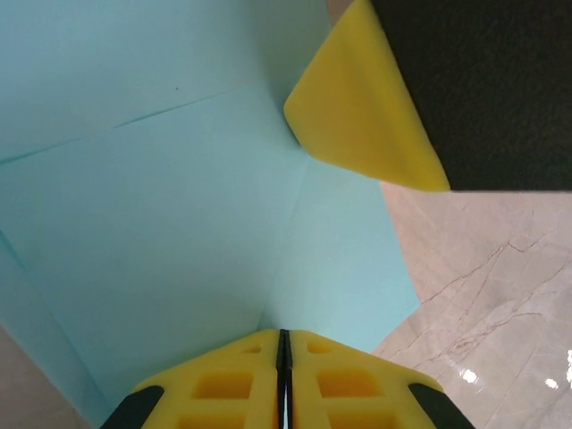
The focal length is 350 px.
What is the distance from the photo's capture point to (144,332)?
76 mm

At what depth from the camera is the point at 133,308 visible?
7.4 centimetres

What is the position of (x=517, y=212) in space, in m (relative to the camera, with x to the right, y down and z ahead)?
(0.104, -0.002, 0.153)

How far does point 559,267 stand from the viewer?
18.2 cm

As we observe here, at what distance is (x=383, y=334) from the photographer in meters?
0.116

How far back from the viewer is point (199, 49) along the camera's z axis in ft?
0.247

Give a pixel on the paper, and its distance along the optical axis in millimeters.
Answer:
(179, 223), 77 millimeters

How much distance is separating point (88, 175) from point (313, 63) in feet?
0.156

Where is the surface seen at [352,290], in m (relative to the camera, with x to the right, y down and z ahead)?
(0.022, 0.023, 0.107)

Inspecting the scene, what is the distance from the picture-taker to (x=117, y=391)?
7.4cm

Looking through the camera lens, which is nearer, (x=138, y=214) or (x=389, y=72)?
(x=389, y=72)

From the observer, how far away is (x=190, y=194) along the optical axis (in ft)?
0.256

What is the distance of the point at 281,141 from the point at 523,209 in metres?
0.129

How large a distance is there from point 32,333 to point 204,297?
0.110 ft

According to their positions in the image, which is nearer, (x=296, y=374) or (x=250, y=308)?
(x=296, y=374)

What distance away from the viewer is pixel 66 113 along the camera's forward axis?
0.064m

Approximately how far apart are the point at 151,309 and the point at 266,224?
0.109 feet

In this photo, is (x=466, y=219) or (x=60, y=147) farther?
(x=466, y=219)
